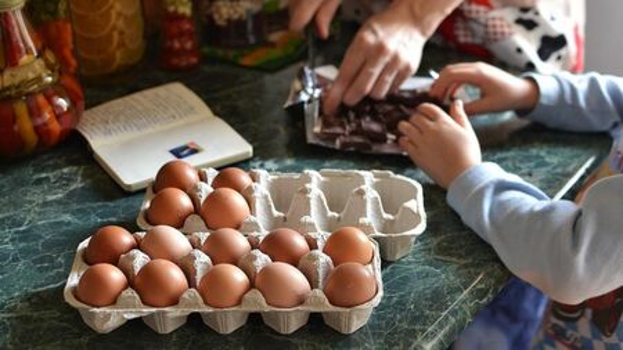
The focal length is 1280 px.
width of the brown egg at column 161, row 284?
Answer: 4.2 cm
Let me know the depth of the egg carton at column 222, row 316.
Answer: 101.4 cm
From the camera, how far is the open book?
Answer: 127.8 cm
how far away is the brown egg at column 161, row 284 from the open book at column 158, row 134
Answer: 29.8 cm
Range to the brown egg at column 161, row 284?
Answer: 101.0 cm
